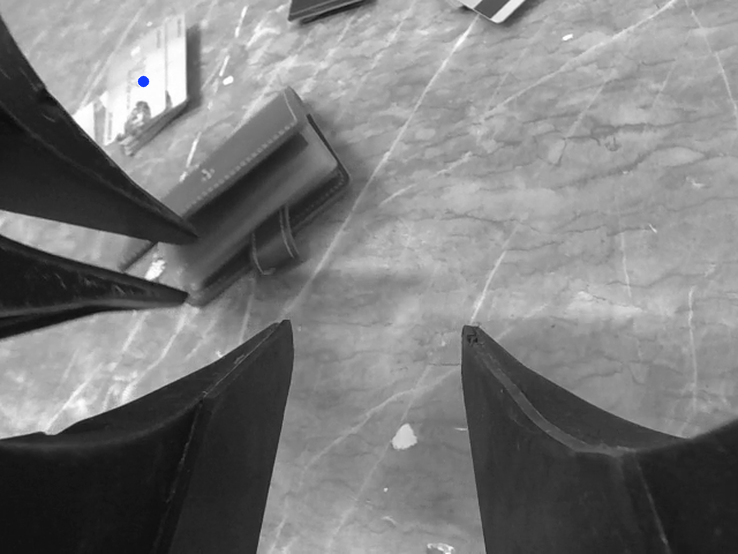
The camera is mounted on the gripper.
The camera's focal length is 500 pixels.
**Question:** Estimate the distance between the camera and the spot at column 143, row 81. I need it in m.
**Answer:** 0.333 m.

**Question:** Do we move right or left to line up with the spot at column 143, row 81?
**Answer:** Left.

